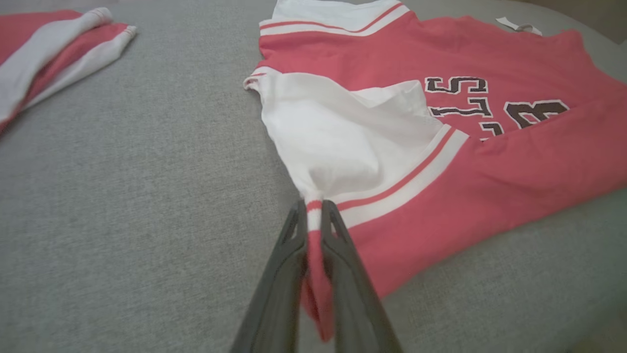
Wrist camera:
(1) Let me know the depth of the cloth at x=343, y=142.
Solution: The cloth at x=343, y=142 sits about 14.5 cm away.
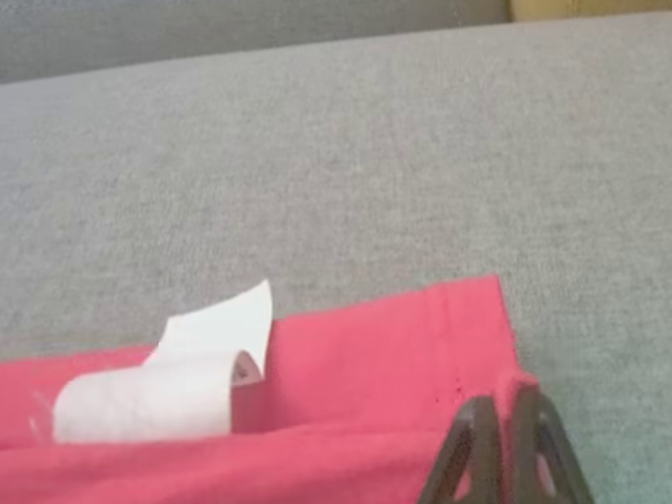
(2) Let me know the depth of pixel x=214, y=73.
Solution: Pixel x=214, y=73 sits about 28.5 cm away.
